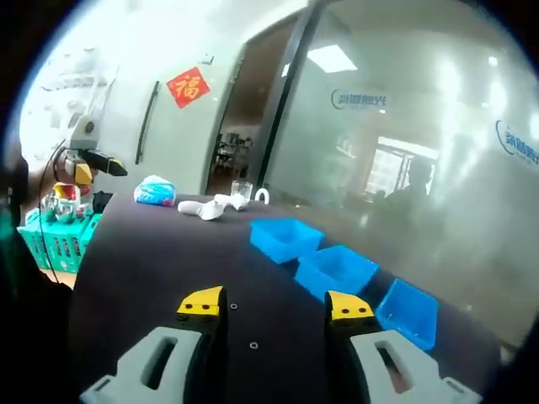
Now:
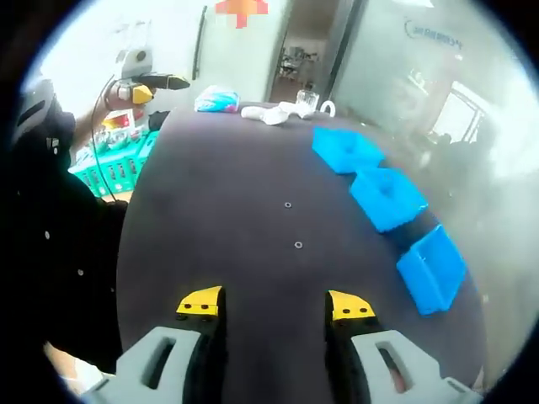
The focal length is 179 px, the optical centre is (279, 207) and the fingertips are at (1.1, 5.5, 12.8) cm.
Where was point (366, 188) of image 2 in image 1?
[311, 273]
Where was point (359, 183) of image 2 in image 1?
[303, 270]
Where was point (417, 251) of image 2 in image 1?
[381, 313]
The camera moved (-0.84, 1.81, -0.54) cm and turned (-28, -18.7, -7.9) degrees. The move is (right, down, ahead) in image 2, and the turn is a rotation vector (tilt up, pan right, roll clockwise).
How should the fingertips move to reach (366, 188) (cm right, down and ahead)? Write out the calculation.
Match in image 1: (311, 273)
Lens distortion: small
With the camera's turn undone = (311, 273) rotated by (28, 18.7, 7.9) degrees = (370, 192)
Shift in x = 370 - 366 = 4 px, too small to triangulate
Depth by eye: about 29.2 cm
Right of the camera: about 15.7 cm
Down from the camera: about -3.5 cm
From the fingertips = (right, down, depth) - fingertips = (15.7, -3.5, 29.2) - (1.1, 5.5, 12.8) = (14.6, -9.0, 16.4) cm
Would closing now pinch that exact spot? no
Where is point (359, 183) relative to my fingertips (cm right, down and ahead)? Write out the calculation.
Match in image 1: (303, 270)
Lens distortion: small
With the camera's turn undone = (303, 270) rotated by (28, 18.7, 7.9) degrees = (362, 188)
Shift in y = 188 - 183 = 5 px, too small to triangulate
Depth by eye: about 30.8 cm
Right of the camera: about 14.9 cm
Down from the camera: about -4.6 cm
From the fingertips = (right, down, depth) - fingertips = (14.9, -4.6, 30.8) - (1.1, 5.5, 12.8) = (13.8, -10.1, 18.0) cm
Would closing now pinch that exact spot? no
